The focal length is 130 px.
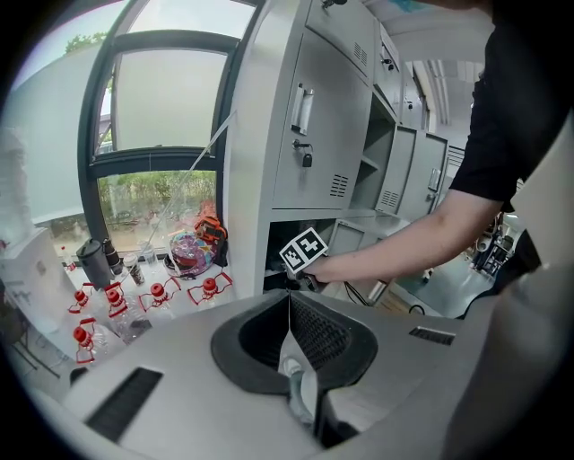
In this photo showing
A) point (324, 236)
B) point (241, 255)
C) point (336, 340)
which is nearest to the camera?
point (336, 340)

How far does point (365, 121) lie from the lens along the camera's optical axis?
328 mm

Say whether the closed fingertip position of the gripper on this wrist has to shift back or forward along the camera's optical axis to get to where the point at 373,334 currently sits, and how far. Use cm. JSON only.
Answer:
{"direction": "back", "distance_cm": 6.0}

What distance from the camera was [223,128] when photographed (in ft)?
1.615

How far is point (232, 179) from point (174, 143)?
22.66 inches

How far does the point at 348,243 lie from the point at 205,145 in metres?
0.959

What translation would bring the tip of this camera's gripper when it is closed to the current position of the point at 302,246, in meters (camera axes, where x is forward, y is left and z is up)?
(0.180, -0.025, 0.014)

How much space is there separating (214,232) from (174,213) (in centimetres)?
37.0

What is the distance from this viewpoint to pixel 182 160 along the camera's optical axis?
65.3 centimetres

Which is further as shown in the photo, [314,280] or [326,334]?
[314,280]

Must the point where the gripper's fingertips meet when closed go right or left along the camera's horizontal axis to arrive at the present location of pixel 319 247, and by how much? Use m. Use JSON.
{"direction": "right", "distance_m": 0.065}

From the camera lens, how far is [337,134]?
0.298 m

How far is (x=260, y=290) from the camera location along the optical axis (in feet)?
1.250

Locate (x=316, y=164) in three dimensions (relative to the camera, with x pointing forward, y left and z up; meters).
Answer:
(0.303, -0.068, 0.152)

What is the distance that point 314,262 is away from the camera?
0.330m

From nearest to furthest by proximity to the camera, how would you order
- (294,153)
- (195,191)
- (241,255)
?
1. (294,153)
2. (241,255)
3. (195,191)

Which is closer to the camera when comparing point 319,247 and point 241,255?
point 319,247

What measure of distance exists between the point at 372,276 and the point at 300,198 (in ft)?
0.802

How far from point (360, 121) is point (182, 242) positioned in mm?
998

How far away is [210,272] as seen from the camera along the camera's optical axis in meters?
0.759

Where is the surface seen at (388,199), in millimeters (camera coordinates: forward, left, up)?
(553, -485, 141)

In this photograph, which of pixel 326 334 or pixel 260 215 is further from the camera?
pixel 260 215

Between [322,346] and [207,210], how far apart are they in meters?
1.014

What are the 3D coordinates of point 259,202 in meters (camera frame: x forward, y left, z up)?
(0.270, 0.057, 0.053)

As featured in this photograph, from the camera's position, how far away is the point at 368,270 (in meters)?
0.263

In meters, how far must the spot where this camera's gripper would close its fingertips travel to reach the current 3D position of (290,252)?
0.194

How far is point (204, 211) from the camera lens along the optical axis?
2.835 feet
